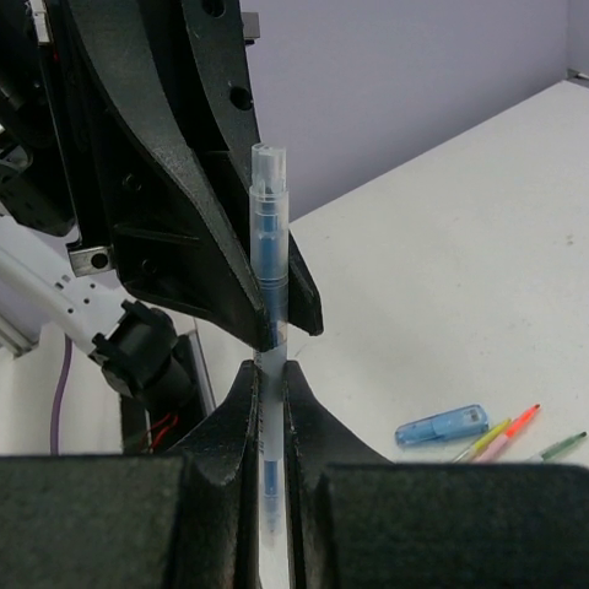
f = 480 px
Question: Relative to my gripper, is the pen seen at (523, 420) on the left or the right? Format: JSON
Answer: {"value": "right"}

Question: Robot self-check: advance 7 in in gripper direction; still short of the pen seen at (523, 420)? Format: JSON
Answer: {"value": false}

